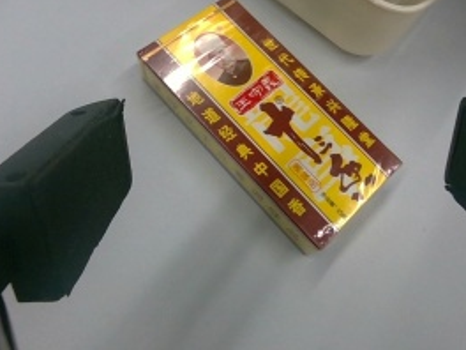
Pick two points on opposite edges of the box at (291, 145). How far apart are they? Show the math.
Physical span ≈ 12.0 cm
Edge pixels: (174, 28), (358, 212)
Apparent span = √((358 − 174)² + (212 − 28)²) = 260 px
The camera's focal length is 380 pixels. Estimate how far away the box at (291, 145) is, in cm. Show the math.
Depth = focal length × physical span / apparent span = 380 × 12.0 / 260 = 17.5 cm
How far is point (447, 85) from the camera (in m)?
0.231
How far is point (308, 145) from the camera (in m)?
0.172
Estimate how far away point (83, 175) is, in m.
0.073
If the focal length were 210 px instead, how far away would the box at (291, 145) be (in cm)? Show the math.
Depth = focal length × physical span / apparent span = 210 × 12.0 / 260 = 9.7 cm
